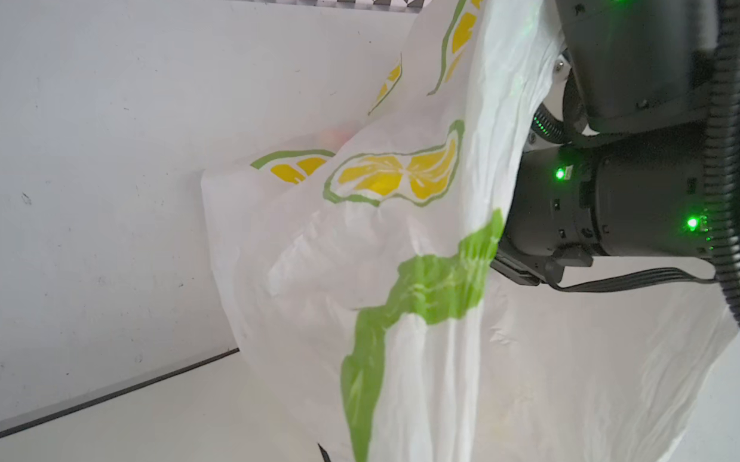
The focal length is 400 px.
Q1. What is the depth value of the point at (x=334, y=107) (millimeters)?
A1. 438mm.

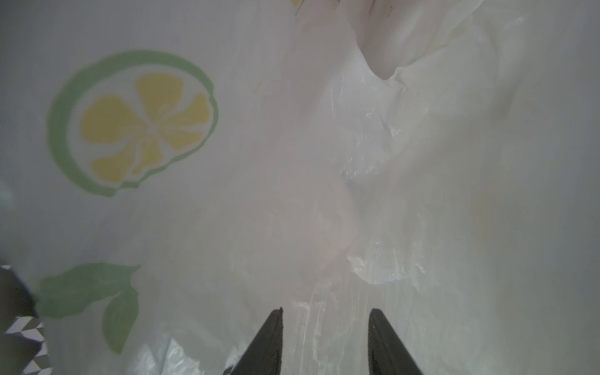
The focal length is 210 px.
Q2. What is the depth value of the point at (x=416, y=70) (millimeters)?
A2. 146mm.

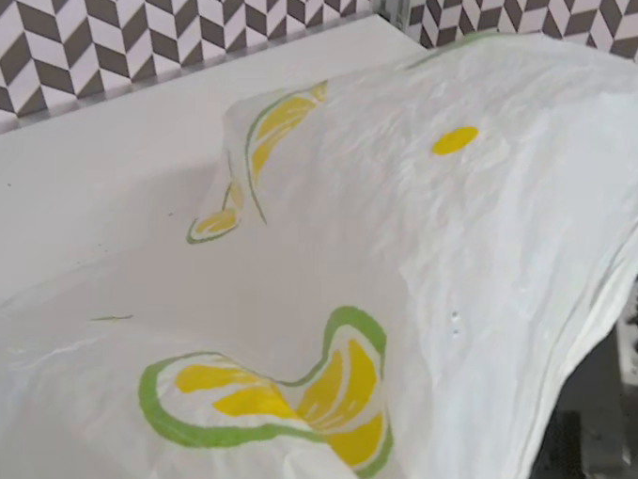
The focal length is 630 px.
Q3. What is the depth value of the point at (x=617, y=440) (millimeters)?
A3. 171mm.

